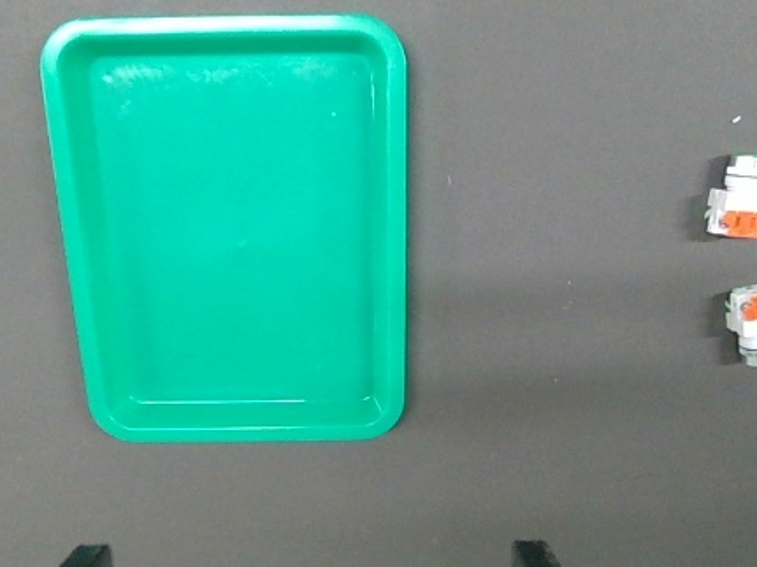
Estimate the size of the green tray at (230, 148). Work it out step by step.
Physical size ≈ 33.2 cm
Edges: (222, 19), (226, 440)
Apparent size = √((226 − 222)² + (440 − 19)²) = 421 px
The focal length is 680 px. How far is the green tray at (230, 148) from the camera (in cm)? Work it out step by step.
Distance = focal length × physical size / apparent size = 680 × 33.2 / 421 = 53.6 cm
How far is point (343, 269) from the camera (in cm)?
56.1
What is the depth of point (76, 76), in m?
0.501
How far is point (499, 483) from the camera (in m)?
0.624
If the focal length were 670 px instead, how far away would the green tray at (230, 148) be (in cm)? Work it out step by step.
Distance = focal length × physical size / apparent size = 670 × 33.2 / 421 = 52.8 cm
